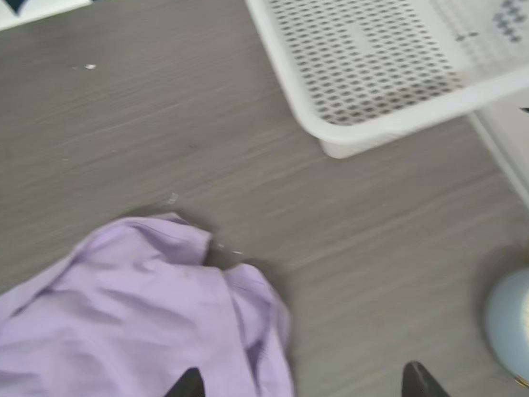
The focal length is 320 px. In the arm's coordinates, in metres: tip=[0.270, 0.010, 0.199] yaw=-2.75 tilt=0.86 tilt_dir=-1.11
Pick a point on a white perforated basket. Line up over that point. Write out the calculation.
White perforated basket: at (408, 17)
Where the gripper would land: (320, 347)
Offset right in the image ≈ 0.119 m
Offset up in the image ≈ 0.345 m
Image right, in the arm's axes = (cos(yaw), sin(yaw)) = (cos(-2.75), sin(-2.75)) = (-0.924, -0.382)
Image up, in the arm's axes = (-sin(yaw), cos(yaw)) = (0.382, -0.924)
Move = offset right × image right + offset up × image up = 0.119 × (-0.924, -0.382) + 0.345 × (0.382, -0.924) = (0.022, -0.364) m
New position = tip + move = (0.270, 0.010) + (0.022, -0.364) = (0.292, -0.354) m
Distance to move = √(0.022² + (-0.364)²) = 0.365 m
Lined up already (within 0.02 m)? 0.365 ≥ 0.02, so no
